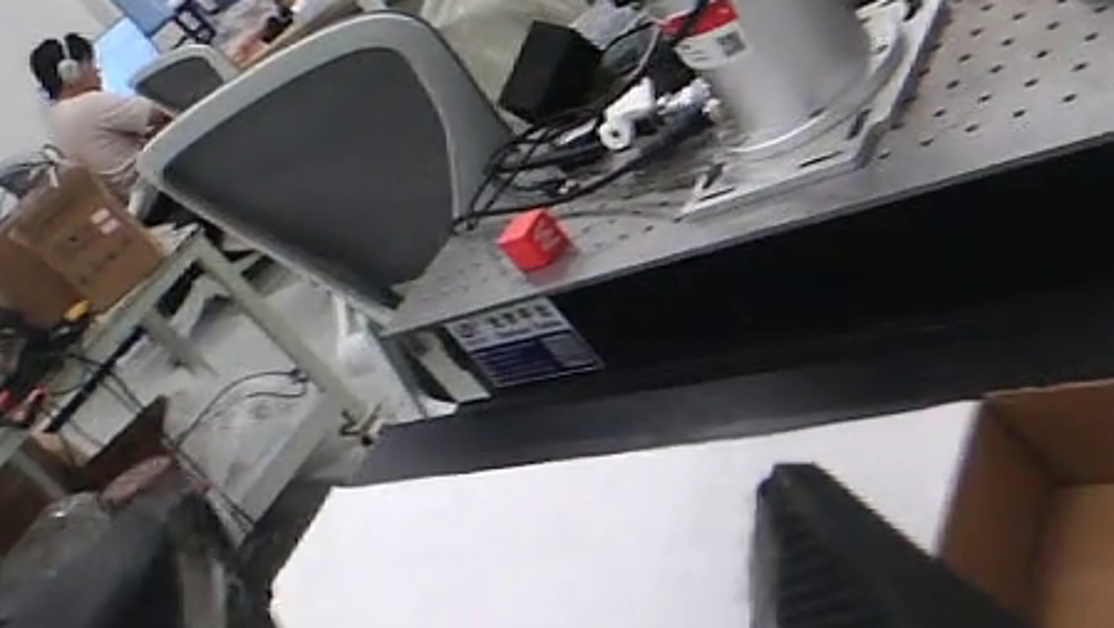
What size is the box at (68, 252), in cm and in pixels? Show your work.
True span: about 32.6 cm
Edges: (7, 306), (125, 204)
Apparent span = sqrt((125 - 7)^2 + (306 - 204)^2) = 156 px
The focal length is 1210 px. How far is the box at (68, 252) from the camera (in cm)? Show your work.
Depth = focal length * true span / apparent span = 1210 * 32.6 / 156 = 252.9 cm
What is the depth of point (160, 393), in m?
3.243
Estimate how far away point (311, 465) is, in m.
2.789
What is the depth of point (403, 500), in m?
0.903
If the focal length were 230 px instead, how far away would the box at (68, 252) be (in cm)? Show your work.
Depth = focal length * true span / apparent span = 230 * 32.6 / 156 = 48.1 cm
